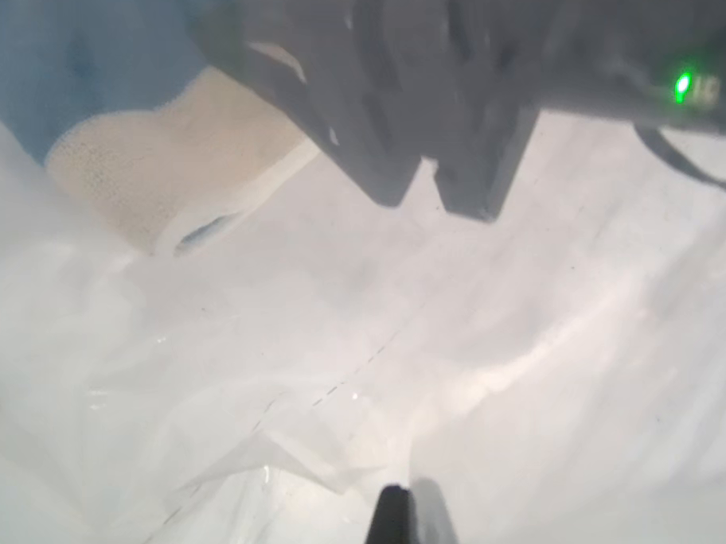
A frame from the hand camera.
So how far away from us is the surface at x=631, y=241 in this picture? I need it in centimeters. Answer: Its depth is about 28.1 centimetres.
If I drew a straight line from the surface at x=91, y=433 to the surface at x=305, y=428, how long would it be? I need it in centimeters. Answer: Just about 9.4 centimetres.
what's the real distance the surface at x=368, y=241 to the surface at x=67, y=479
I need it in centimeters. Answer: They're about 16.6 centimetres apart.
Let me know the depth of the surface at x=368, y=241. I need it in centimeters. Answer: About 25.9 centimetres.
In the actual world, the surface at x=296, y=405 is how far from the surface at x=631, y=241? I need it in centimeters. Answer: Looks like 18.9 centimetres.
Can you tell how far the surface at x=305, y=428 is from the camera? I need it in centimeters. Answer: Its depth is about 26.6 centimetres.
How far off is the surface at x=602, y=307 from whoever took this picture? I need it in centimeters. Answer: Somewhere near 28.2 centimetres.
